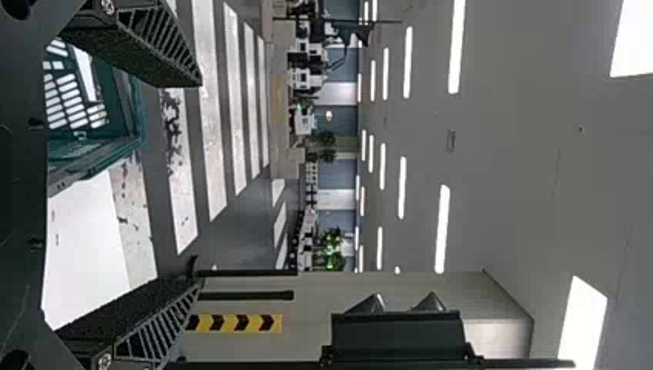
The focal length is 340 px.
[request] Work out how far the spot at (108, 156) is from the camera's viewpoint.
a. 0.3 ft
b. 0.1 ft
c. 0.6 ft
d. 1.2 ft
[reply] d.
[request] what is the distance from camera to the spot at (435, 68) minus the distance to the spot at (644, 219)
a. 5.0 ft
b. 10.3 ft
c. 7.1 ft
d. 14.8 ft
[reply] b.
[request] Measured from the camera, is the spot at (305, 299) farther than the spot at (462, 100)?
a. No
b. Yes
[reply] a.
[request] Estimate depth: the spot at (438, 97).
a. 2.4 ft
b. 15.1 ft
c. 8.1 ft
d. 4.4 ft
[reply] b.
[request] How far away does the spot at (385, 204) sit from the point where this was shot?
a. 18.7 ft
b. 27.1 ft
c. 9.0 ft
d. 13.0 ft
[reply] b.
